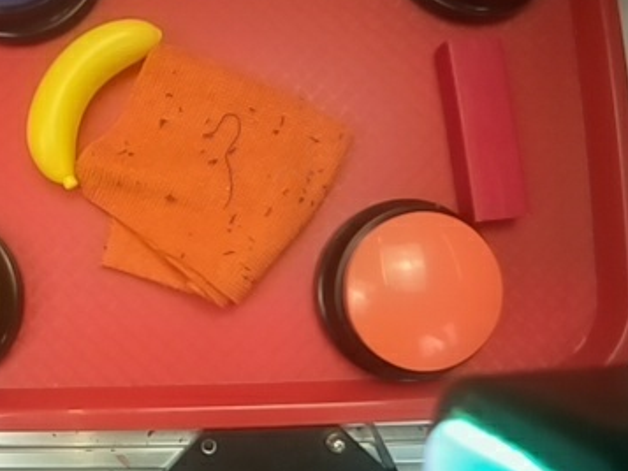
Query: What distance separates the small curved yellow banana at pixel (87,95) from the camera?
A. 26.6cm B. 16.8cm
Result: A
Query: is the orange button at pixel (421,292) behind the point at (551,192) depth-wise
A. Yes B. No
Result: B
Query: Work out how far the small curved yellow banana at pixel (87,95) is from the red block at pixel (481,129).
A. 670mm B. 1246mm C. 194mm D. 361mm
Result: C
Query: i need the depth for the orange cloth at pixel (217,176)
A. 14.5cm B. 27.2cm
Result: B
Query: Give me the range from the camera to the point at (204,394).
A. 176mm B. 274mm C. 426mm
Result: B
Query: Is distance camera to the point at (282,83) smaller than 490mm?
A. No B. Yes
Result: B
